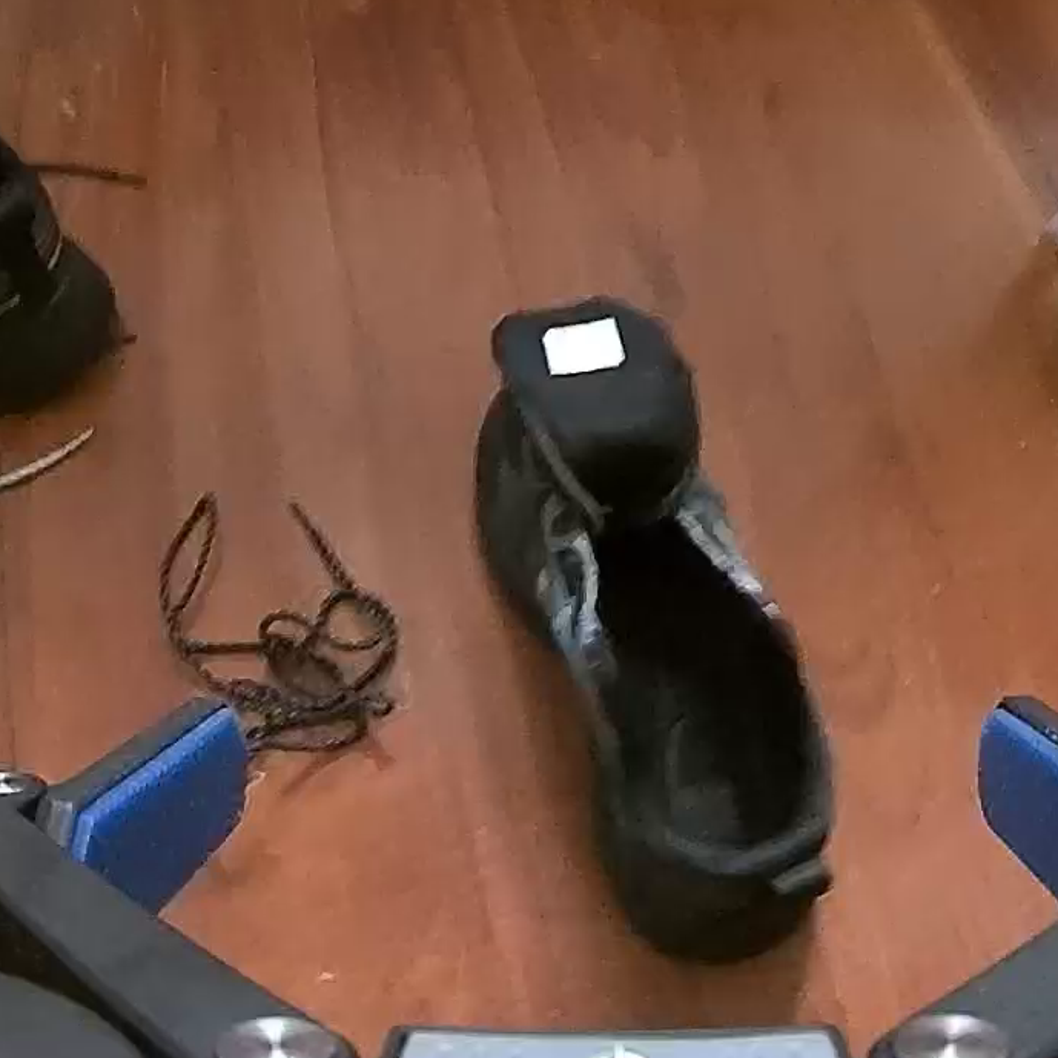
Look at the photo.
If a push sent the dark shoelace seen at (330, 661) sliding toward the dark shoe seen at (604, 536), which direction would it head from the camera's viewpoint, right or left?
right
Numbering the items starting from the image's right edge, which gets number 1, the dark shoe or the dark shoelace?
the dark shoe
